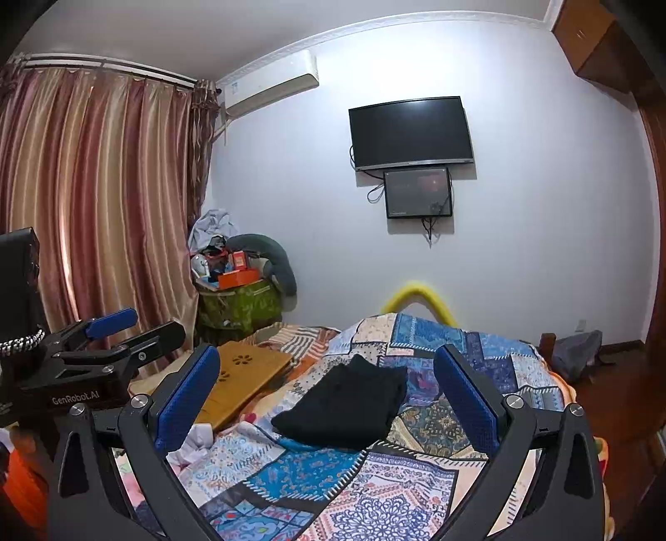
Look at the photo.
> How far does the spot at pixel (422, 93) lie from the point of view of this shot? Give it in centimetres. Roughly is fine. Don't use digits.
One hundred twenty-six centimetres
> please estimate depth for the spot at pixel (115, 285)
Give it in centimetres. Roughly is fine. Don't use digits.
One hundred twenty-two centimetres
> Between the spot at pixel (250, 423) and the spot at pixel (127, 145), which is nearer the lens?
The spot at pixel (250, 423)
> What's the camera depth reading for the spot at pixel (503, 102)? Give it in centimetres. Roughly is fine. Don't use digits.
One hundred four centimetres
> the depth at the spot at pixel (346, 192)? Give it in centimetres. Roughly is fine. Don't use digits.
One hundred sixty-five centimetres
> What's the depth to the spot at pixel (318, 273)? Give it in centimetres. Roughly is fine. Don't use digits.
One hundred eighty-five centimetres
